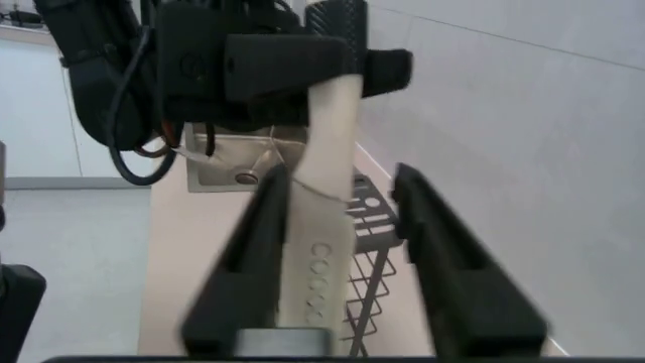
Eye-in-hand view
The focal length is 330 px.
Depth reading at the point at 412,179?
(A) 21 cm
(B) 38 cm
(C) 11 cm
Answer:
C
